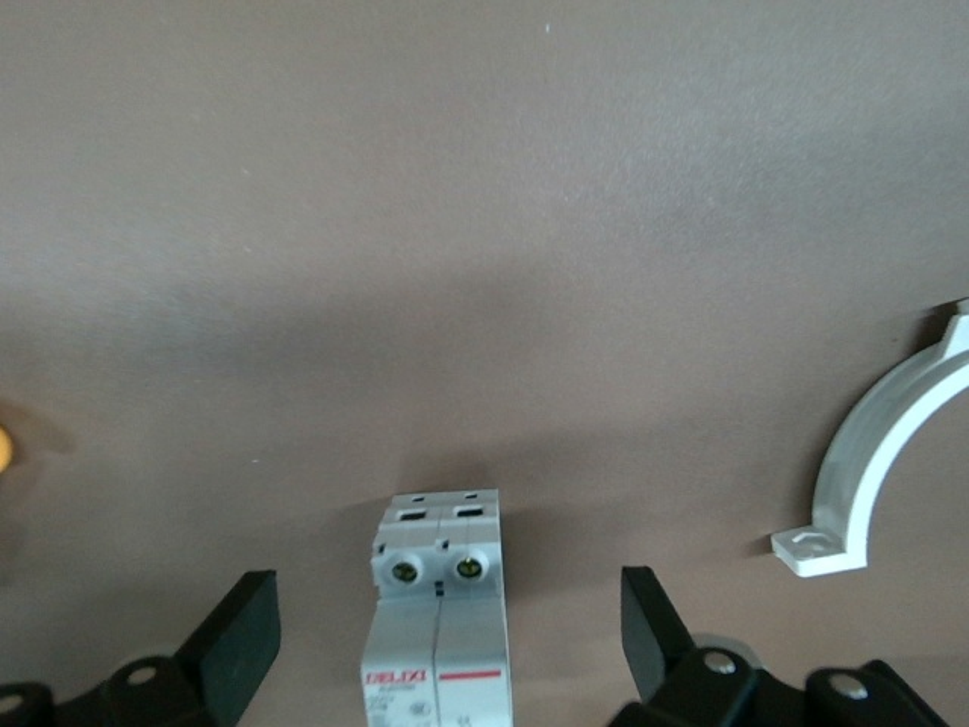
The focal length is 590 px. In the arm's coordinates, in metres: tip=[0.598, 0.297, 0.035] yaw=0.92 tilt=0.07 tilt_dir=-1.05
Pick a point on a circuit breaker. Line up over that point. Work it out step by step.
Circuit breaker: at (436, 626)
Going straight down, the gripper lands at: (449, 579)
Offset right in the picture ~ -0.003 m
Offset up in the picture ~ -0.008 m
Picture right, in the arm's axes = (cos(yaw), sin(yaw)) = (cos(0.92), sin(0.92)) = (0.606, 0.796)
Picture up, in the arm's axes = (-sin(yaw), cos(yaw)) = (-0.796, 0.606)
Move = offset right * picture right + offset up * picture up = -0.003 * (0.606, 0.796) + (-0.008) * (-0.796, 0.606) = (0.005, -0.007) m
New position = tip + move = (0.598, 0.297) + (0.005, -0.007) = (0.603, 0.290) m
Distance to move = sqrt(0.005**2 + (-0.007)**2) = 0.009 m
Lined up to begin with (within 0.02 m)? 0.009 < 0.02, so yes
